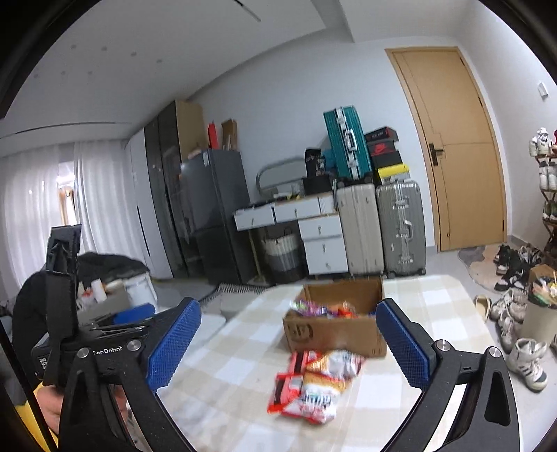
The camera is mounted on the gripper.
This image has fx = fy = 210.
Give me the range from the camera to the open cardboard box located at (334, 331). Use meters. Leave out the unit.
0.39
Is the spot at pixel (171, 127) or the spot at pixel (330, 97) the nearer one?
spot at pixel (330, 97)
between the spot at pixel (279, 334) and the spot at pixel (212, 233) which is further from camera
spot at pixel (212, 233)
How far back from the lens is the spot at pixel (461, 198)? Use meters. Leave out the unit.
1.64
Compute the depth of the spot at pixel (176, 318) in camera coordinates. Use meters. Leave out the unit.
0.08
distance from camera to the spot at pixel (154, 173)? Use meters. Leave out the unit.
2.61
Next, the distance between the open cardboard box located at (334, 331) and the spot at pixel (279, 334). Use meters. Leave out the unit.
0.20
